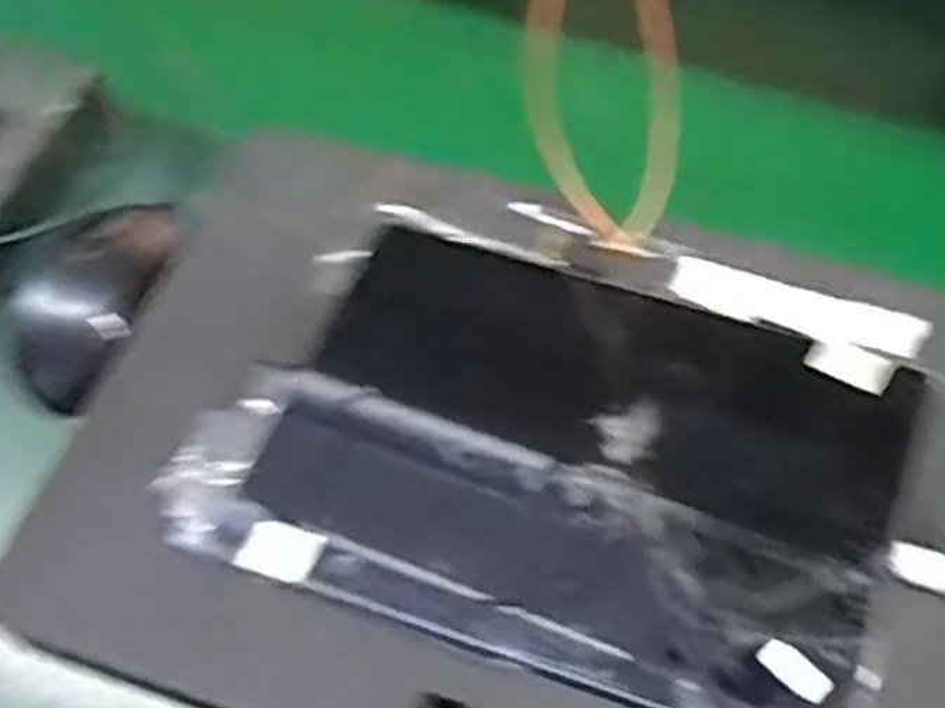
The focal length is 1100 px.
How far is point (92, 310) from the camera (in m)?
0.49
